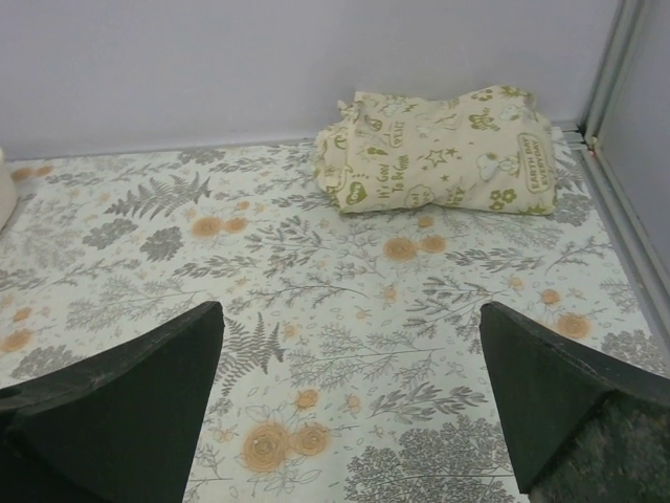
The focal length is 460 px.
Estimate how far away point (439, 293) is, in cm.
50.0
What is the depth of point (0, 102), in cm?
71.0
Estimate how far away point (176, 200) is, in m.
0.655
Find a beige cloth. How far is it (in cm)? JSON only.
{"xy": [458, 152], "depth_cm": 54.1}
